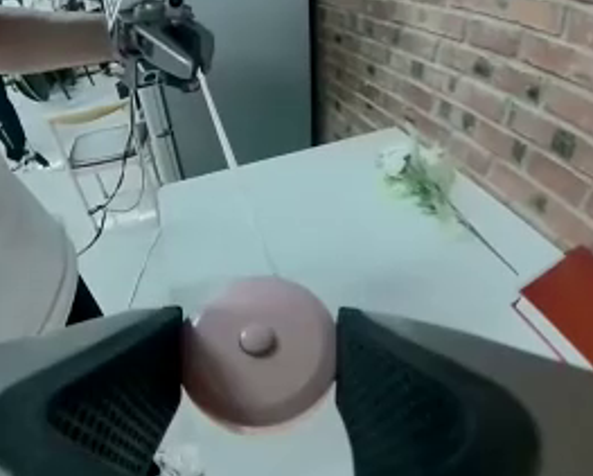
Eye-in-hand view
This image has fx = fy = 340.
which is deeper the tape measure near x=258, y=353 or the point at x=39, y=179 The point at x=39, y=179
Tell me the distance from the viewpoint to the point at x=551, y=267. About 18.2 inches
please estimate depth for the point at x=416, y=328 About 3.5 inches
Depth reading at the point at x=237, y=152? About 44.5 inches
